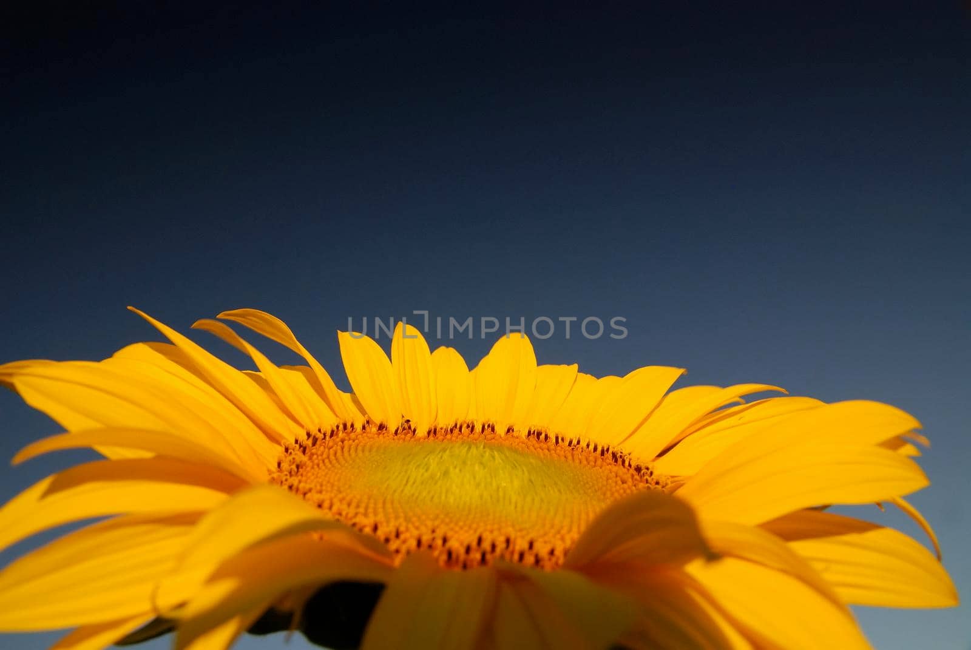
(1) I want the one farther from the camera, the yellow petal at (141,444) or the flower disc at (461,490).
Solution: the flower disc
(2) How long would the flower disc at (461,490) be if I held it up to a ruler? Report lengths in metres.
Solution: about 0.126 m
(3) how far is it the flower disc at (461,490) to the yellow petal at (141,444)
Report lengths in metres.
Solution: about 0.106 m
